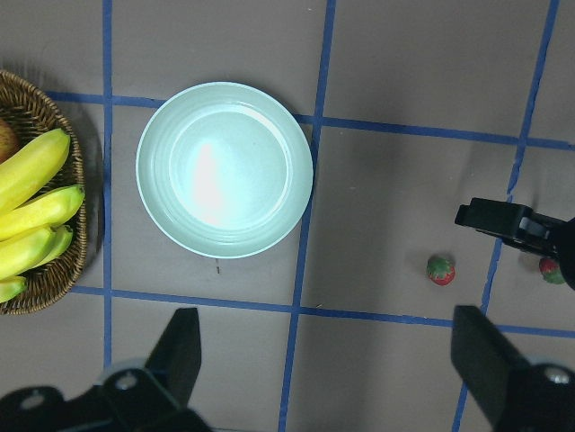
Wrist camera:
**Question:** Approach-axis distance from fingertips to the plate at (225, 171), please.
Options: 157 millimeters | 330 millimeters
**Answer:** 330 millimeters

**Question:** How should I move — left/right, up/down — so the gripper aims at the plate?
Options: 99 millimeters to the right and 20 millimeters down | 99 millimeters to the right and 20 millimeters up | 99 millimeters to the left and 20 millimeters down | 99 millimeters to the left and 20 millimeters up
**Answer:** 99 millimeters to the left and 20 millimeters up

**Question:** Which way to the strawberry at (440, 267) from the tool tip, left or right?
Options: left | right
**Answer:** right

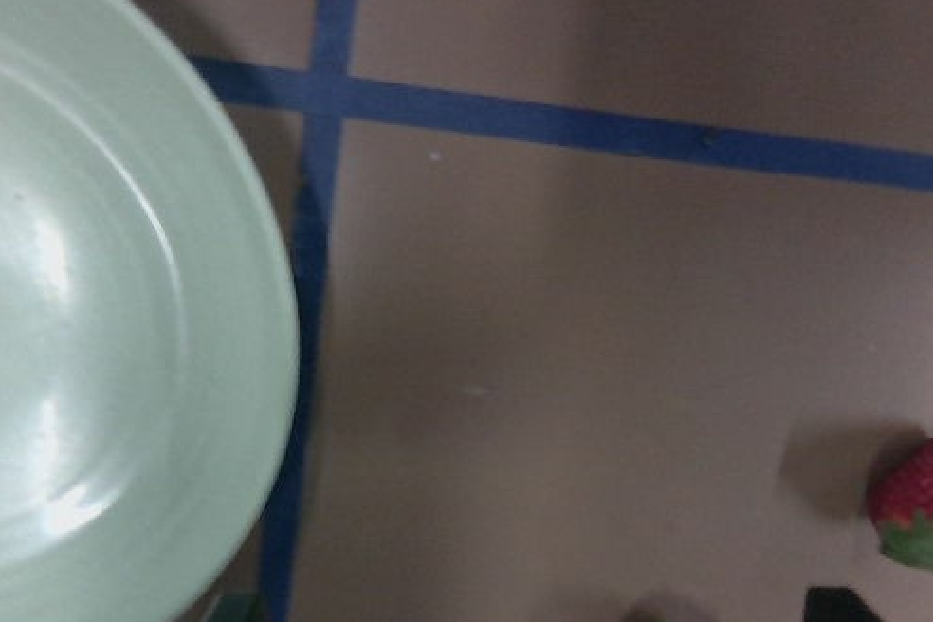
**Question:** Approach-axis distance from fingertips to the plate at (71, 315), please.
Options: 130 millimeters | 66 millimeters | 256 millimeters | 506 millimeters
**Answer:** 66 millimeters

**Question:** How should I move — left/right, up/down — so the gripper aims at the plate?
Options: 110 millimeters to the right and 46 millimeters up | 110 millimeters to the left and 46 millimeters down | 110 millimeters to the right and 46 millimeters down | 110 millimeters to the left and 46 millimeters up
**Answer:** 110 millimeters to the left and 46 millimeters up

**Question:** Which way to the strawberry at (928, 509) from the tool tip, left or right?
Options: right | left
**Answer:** right

